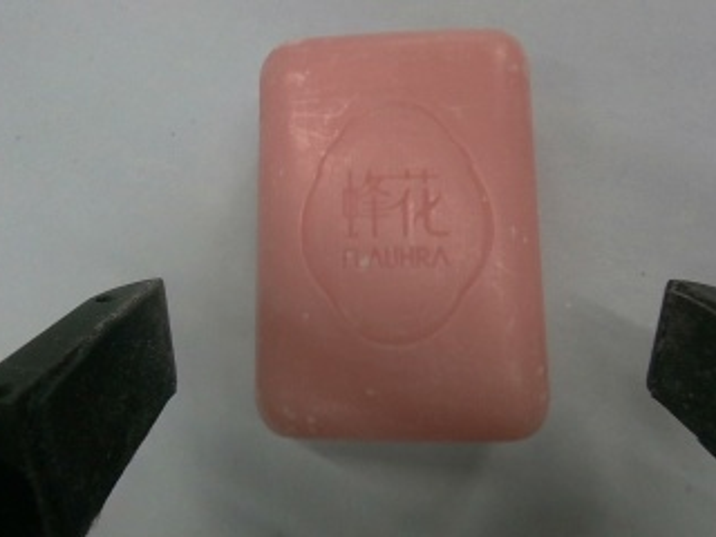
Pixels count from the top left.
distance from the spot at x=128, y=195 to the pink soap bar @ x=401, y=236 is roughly 77 mm
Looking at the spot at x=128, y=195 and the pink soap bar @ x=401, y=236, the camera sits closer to the pink soap bar @ x=401, y=236.
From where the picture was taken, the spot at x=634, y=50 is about 112 mm away.
